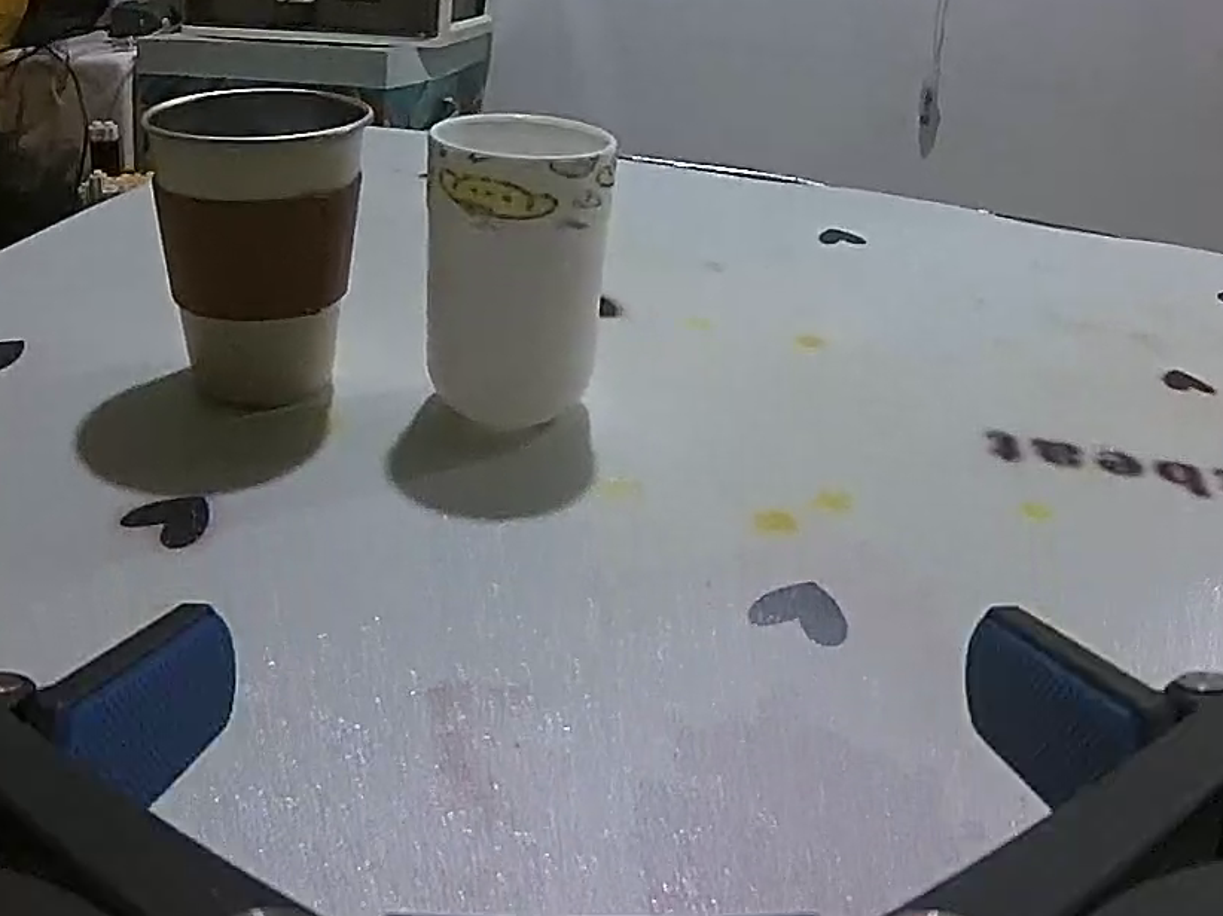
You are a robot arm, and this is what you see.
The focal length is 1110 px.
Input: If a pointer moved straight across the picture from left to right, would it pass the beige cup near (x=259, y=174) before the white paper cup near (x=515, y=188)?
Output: yes
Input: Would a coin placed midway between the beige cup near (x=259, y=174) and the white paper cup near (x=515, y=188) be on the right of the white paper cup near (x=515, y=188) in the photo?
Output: no
